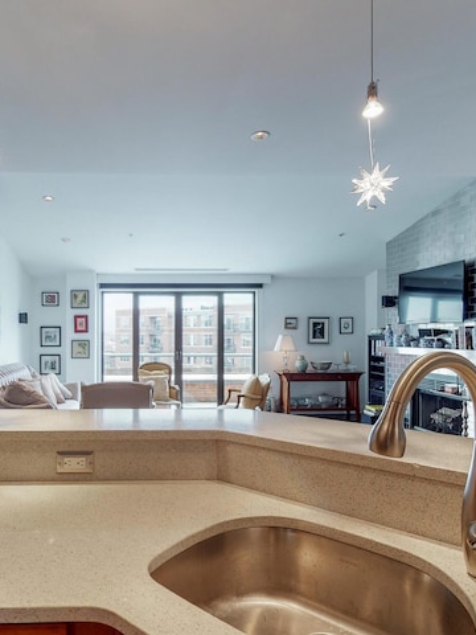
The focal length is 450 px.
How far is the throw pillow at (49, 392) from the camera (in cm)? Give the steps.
Opposite edges: (42, 375), (54, 408)
Physical span ≈ 41.2 cm
Span in pixels = √((54 - 42)² + (408 - 375)²) = 35 px
Distance = focal length × physical span / span in pixels = 450 × 41.2 / 35 = 529.7 cm
